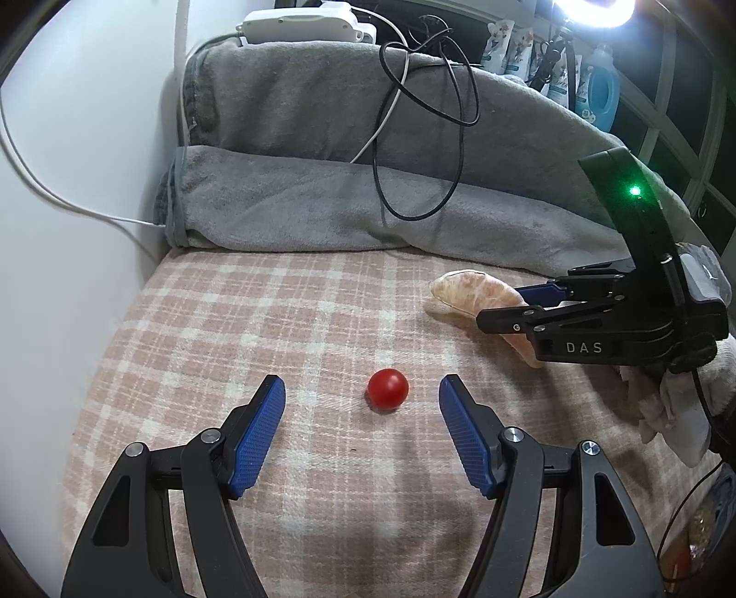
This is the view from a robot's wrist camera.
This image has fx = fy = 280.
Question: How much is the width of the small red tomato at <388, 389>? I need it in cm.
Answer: The small red tomato at <388, 389>: about 2.8 cm.

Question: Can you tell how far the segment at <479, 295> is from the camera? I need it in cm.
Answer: Its depth is about 20.4 cm.

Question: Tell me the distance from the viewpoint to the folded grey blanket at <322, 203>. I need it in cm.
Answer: Close to 25.2 cm.

